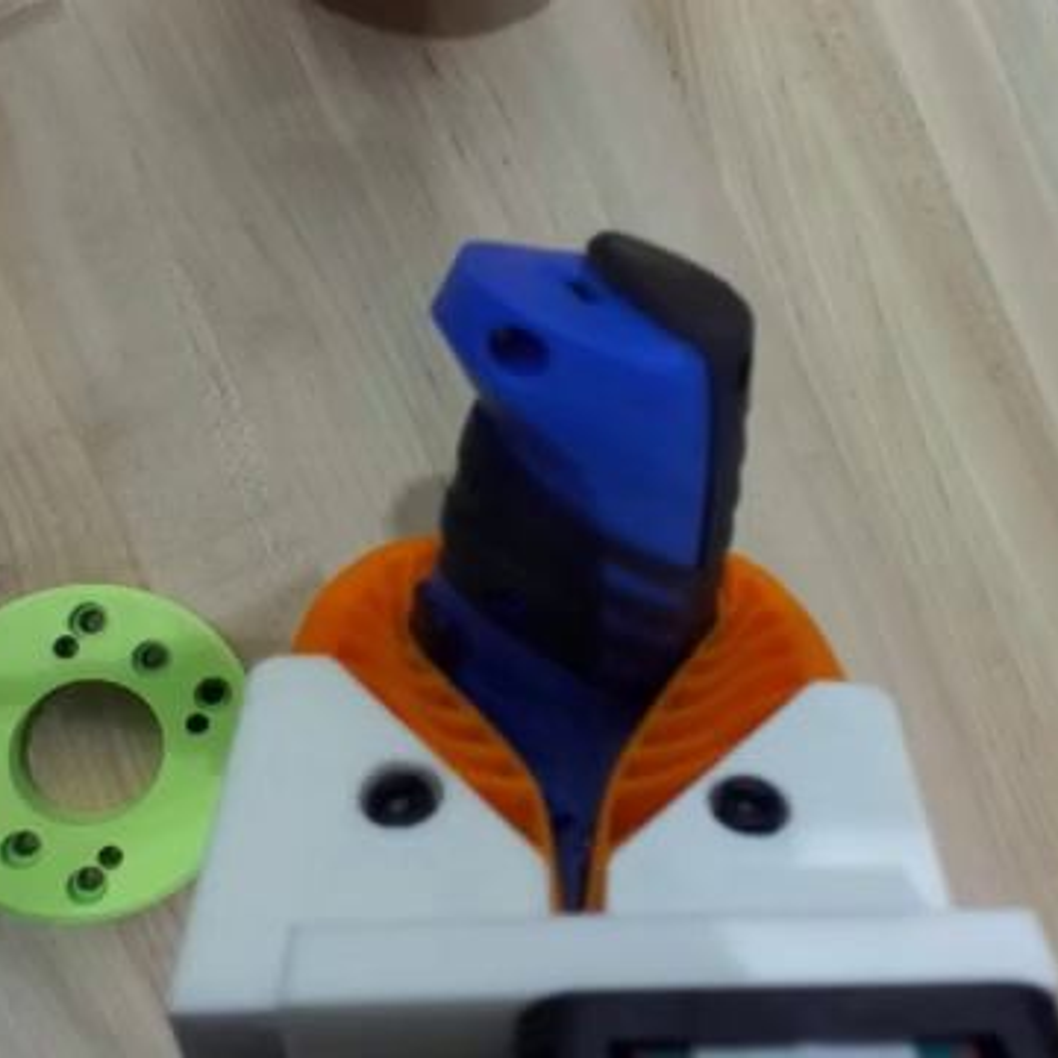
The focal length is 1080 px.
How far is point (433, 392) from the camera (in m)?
0.337
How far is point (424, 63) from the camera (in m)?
0.346
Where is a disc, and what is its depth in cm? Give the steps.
Pixel: (66, 865)
Opposite edges: (24, 915), (104, 586)
Size in pixels = √((104 - 24)² + (915 - 586)²) = 339 px
Physical size ≈ 8.5 cm
Distance from the camera = focal length · physical size / size in pixels = 1080 · 8.5 / 339 = 27.1 cm
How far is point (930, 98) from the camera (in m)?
0.404
